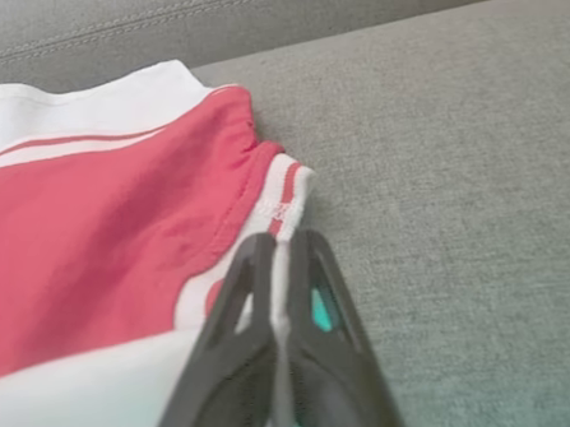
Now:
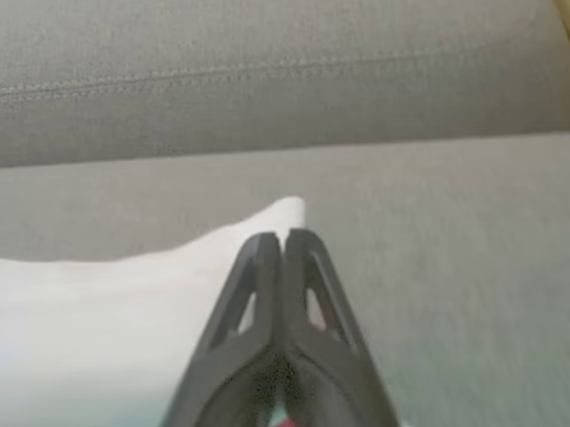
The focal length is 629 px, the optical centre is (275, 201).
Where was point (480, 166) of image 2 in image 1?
[381, 37]
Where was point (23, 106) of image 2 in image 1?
out of view
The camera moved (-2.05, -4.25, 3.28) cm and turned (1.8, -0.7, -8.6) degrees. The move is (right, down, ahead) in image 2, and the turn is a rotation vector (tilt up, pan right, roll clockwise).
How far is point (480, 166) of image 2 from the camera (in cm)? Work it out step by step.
Match in image 1: (381, 37)
Lens distortion: small
With the camera's turn undone = (381, 37) rotated by (-1.8, 0.7, 8.6) degrees = (410, 76)
Parallax in y = 76 - 166 = -90 px
Pixels from centre = 76 - 201 = -125 px
Depth = (focal length · move down - pixels from centre · move ahead) / parallax = (629 · (-4.25) - (-125) · 3.28) / (-90) = (-2673.25 - (-410)) / (-90) = -2263.25 / (-90) = 25.1 cm
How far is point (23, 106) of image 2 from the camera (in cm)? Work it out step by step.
Match in image 1: out of view, so can't triangulate
Depth by eye ≈ 42.9 cm
